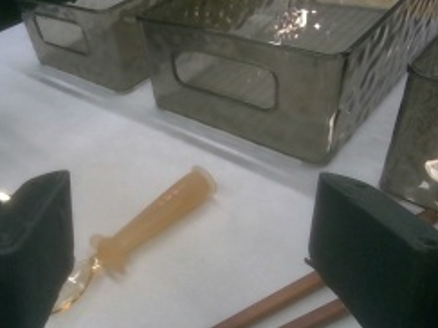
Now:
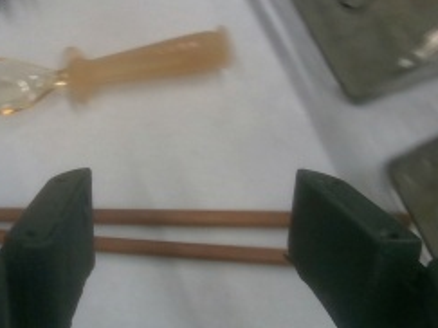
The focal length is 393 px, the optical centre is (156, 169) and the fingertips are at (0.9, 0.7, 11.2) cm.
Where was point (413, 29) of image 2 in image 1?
[314, 102]
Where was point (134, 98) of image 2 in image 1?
[160, 247]
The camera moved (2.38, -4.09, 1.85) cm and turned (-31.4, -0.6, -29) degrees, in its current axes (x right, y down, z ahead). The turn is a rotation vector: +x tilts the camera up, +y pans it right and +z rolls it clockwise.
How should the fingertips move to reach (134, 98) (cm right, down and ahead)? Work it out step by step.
Same point in image 1: (160, 247)
Lens distortion: small
Without the rotation = (160, 247) rotated by (31.4, 0.6, 29) degrees = (181, 27)
Shift in y = 27 − 98 = -71 px
Pixels from centre = 27 − 169 = -142 px
Depth = (focal length × move down − pixels from centre × move ahead) ÷ shift = (393 × (-4.09) − (-142) × 1.85) ÷ (-71) = (-1607.37 − (-262.7)) ÷ (-71) = -1344.67 ÷ (-71) = 18.9 cm
Right of the camera = (x − centre x) × depth ÷ focal length = (134 − 156) × 18.9 ÷ 393 = -1.1 cm
Down from the camera = (y − centre y) × depth ÷ focal length = (98 − 169) × 18.9 ÷ 393 = -3.4 cm
From the fingertips = (right, down, depth) − fingertips = (-1.1, -3.4, 18.9) − (0.9, 0.7, 11.2) = (-2.0, -4.1, 7.7) cm
Between the fingers? no
